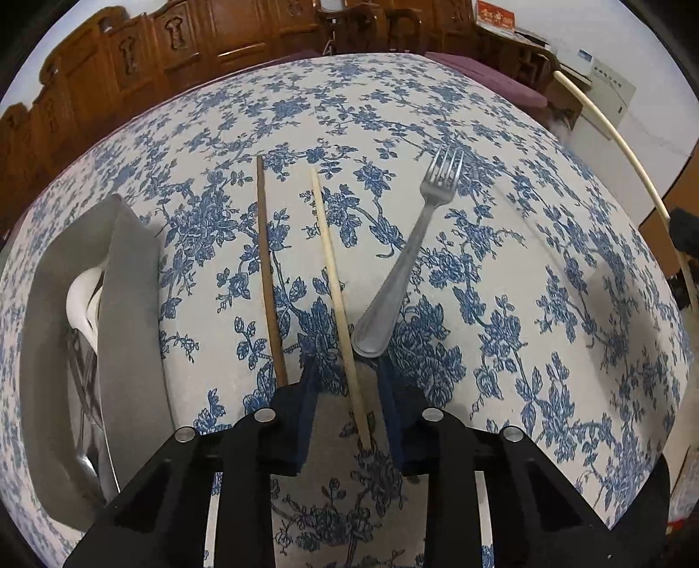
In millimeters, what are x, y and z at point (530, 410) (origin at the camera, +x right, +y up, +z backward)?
(101, -63, -116)

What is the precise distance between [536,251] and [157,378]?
263 millimetres

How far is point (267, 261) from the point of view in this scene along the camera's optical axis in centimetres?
15.8

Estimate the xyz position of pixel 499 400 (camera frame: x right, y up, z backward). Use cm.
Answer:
(8.0, -5.5, -12.0)

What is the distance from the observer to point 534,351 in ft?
0.428

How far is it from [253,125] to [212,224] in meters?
0.157

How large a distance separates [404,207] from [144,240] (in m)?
0.185

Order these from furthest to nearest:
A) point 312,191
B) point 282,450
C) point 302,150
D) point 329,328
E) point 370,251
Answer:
point 302,150, point 312,191, point 370,251, point 329,328, point 282,450

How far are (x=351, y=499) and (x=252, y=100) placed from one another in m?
0.436

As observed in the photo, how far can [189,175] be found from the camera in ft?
0.677

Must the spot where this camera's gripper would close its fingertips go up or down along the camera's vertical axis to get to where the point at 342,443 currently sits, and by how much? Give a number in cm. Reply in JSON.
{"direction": "down", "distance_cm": 3.4}

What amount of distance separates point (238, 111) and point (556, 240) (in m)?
0.384

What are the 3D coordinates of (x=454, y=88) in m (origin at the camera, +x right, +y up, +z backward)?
(0.168, 0.333, -0.307)

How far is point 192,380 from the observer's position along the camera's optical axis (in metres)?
0.126

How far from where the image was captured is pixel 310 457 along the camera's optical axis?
4.37 inches

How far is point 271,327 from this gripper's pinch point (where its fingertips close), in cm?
4.6

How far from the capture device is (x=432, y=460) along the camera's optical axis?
2.42 inches

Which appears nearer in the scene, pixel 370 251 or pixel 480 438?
pixel 480 438

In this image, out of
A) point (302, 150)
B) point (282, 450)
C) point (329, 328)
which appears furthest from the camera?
point (302, 150)

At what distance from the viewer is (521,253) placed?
162 millimetres

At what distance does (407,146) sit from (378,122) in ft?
0.172

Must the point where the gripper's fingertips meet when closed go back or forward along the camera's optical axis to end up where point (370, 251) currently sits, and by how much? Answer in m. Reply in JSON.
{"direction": "forward", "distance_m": 0.031}

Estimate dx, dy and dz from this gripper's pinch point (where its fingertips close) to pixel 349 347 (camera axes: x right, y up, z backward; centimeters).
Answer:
(0.0, 1.0, -0.3)

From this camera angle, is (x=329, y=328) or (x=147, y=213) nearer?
(x=329, y=328)

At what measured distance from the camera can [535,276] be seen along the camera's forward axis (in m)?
0.153

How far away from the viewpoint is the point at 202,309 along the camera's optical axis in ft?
0.475

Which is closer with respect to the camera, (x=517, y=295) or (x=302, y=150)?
(x=517, y=295)
